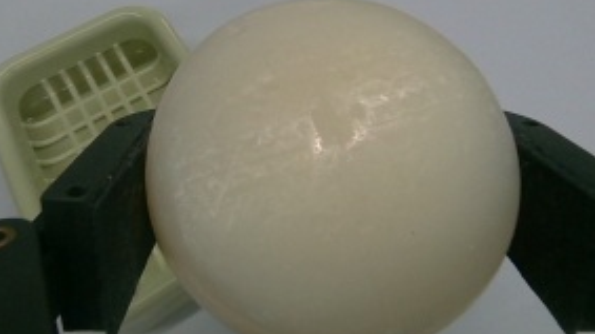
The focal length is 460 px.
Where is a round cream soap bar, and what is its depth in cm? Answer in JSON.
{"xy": [335, 167], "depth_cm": 6.7}
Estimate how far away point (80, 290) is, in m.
0.067
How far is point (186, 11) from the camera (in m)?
0.245
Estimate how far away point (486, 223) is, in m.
0.069
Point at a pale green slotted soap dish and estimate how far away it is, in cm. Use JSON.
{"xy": [87, 78], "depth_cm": 20.7}
